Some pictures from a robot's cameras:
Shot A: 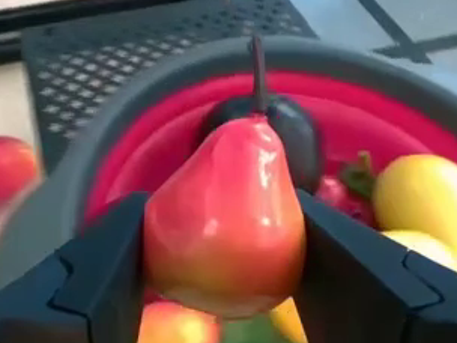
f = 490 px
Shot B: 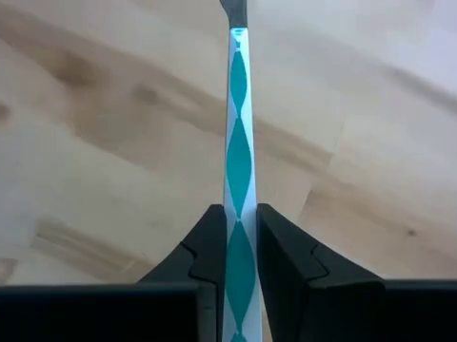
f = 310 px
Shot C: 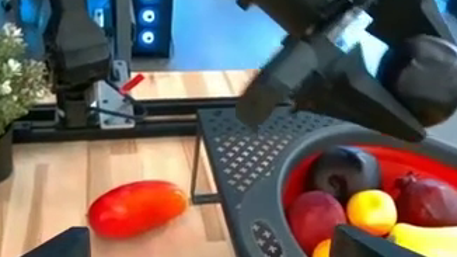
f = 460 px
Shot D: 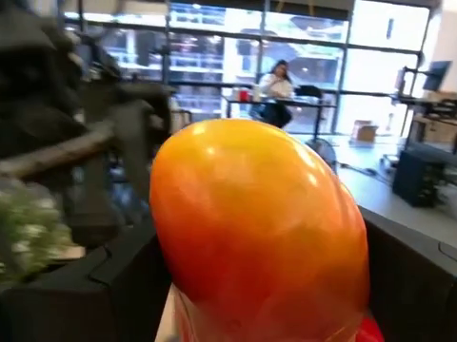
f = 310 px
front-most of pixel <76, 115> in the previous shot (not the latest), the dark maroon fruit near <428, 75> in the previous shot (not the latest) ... the dark maroon fruit near <428, 75> in the previous shot (not the latest)
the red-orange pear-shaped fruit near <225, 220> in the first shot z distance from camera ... 8.4cm
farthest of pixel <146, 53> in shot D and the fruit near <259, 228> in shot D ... pixel <146, 53> in shot D
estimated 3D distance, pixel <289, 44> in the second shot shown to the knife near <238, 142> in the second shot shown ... 12.2cm
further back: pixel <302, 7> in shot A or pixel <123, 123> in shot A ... pixel <302, 7> in shot A
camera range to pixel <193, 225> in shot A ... 8.5cm
